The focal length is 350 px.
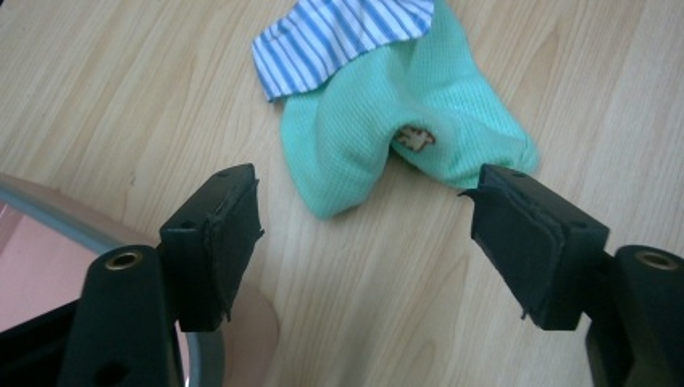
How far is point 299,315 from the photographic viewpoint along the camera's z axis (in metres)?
0.203

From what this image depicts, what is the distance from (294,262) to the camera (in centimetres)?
21.0

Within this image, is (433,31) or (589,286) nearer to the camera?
(589,286)

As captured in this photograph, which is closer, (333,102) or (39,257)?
(333,102)

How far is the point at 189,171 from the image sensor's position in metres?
0.242

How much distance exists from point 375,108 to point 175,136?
0.158 meters

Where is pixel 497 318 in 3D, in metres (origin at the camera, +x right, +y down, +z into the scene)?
(0.080, 0.064, 0.179)

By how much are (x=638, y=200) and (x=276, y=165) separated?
0.200 metres

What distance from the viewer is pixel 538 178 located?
7.41 inches

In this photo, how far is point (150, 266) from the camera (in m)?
0.068

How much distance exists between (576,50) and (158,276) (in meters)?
0.234

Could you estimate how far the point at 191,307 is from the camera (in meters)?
0.077

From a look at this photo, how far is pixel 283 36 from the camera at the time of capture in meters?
0.231

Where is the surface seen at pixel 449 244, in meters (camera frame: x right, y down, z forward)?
(0.059, 0.028, 0.192)

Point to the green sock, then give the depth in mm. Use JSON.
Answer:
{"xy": [379, 133], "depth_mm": 169}

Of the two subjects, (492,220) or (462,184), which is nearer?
(492,220)

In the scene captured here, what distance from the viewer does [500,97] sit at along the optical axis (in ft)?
0.661
